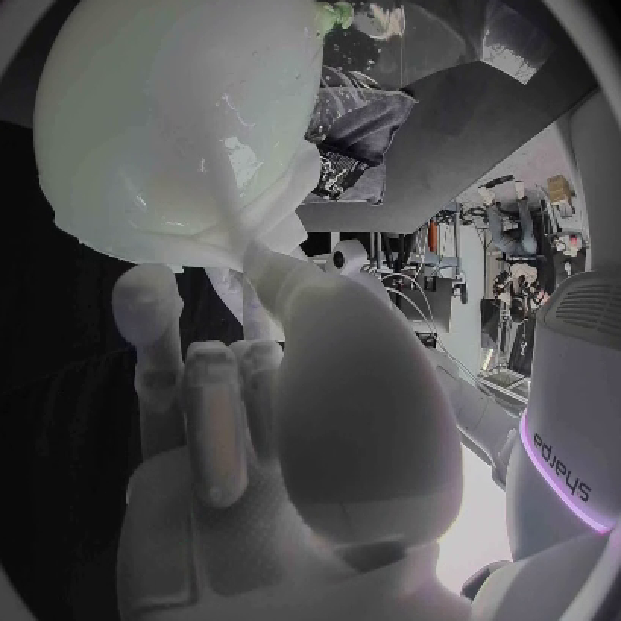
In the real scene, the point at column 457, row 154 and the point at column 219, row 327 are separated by 115.2 centimetres, point to point.
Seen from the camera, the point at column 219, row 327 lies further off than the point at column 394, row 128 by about 86.6 centimetres.
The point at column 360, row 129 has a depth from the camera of 22.1 centimetres.
